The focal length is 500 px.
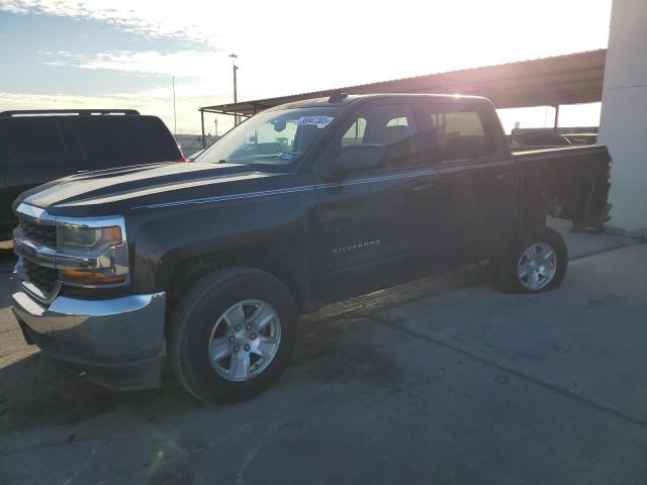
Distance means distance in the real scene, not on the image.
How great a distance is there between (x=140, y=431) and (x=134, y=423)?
0.11m

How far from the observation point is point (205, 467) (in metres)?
2.60

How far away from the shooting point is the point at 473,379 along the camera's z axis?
11.2 ft

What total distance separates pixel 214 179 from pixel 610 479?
2733 mm

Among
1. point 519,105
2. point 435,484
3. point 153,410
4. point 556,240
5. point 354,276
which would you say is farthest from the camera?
point 519,105

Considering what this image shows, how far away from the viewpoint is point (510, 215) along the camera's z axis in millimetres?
4828

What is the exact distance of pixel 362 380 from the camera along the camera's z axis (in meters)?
3.45

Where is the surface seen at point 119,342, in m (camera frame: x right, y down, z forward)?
(-1.10, 0.54, 2.71)

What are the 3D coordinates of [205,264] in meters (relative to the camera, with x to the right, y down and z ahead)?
(-0.73, 0.14, 3.12)

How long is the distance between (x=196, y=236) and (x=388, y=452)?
5.24ft

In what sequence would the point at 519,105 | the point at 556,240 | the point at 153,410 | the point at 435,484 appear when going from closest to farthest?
the point at 435,484
the point at 153,410
the point at 556,240
the point at 519,105

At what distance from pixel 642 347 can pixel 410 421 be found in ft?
7.20

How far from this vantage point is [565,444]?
2703 millimetres

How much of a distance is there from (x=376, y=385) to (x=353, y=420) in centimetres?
46

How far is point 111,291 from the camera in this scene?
2.75 m

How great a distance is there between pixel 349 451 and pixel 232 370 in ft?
3.01

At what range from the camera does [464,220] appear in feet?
14.5

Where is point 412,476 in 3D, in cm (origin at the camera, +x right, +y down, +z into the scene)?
(44, 116, 249)

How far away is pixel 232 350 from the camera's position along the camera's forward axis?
10.4ft

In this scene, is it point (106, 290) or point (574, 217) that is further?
point (574, 217)

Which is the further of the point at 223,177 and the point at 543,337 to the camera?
the point at 543,337

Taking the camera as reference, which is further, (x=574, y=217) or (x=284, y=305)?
(x=574, y=217)

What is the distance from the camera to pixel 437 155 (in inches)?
167
